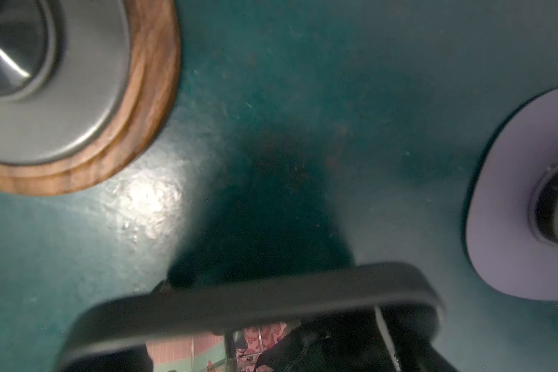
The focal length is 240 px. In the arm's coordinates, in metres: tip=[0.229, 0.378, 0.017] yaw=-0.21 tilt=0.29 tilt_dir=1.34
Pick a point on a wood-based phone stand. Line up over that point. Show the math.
Wood-based phone stand: at (146, 69)
Spot straight below the gripper: (260, 282)
Error right in the image ≈ -0.035 m
Error up in the image ≈ 0.077 m
Image right, in the arm's axes = (cos(yaw), sin(yaw)) = (cos(-0.21), sin(-0.21)) = (0.978, -0.208)
Image up, in the arm's axes = (-sin(yaw), cos(yaw)) = (0.208, 0.978)
Move = error right × image right + error up × image up = -0.035 × (0.978, -0.208) + 0.077 × (0.208, 0.978) = (-0.018, 0.083) m
Goal = tip + move = (0.229, 0.378) + (-0.018, 0.083) = (0.211, 0.461) m
Length of the move = √((-0.018)² + 0.083²) = 0.085 m
Lined up before the move (within 0.02 m)? 0.085 ≥ 0.02, so no
